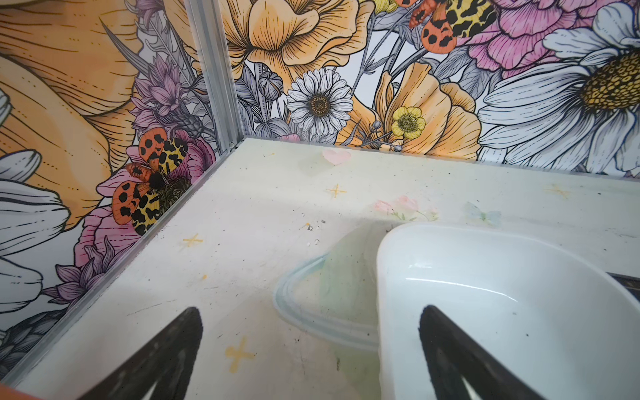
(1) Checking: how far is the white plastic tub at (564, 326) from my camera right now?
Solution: 17.5 centimeters.
